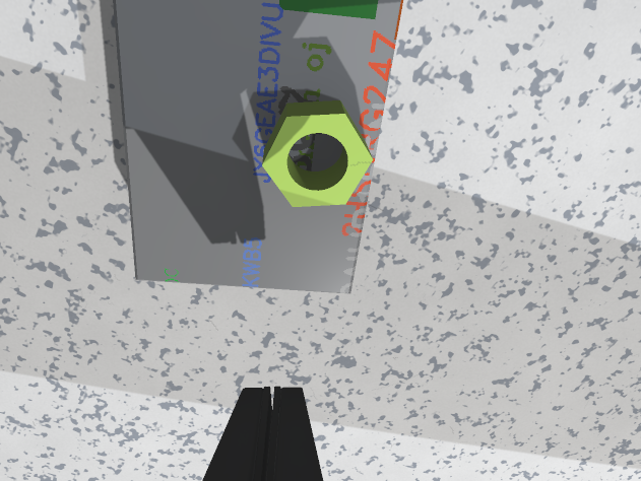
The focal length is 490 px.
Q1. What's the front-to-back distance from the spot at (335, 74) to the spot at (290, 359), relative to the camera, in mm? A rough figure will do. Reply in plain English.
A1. My estimate is 67 millimetres.

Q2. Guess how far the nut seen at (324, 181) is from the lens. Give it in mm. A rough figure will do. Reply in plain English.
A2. I'd estimate 105 millimetres.

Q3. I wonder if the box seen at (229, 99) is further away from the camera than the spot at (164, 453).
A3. No

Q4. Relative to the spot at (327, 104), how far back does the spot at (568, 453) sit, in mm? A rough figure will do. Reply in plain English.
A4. Roughly 100 millimetres.

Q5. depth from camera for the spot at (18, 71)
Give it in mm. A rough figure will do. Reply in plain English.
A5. Its depth is about 115 millimetres.

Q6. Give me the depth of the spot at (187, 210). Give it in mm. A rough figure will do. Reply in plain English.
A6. Its depth is about 113 millimetres.

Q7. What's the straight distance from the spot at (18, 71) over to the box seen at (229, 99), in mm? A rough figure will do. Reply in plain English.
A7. Around 57 millimetres.

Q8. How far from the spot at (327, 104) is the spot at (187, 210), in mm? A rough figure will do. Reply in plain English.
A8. Roughly 41 millimetres in a straight line.

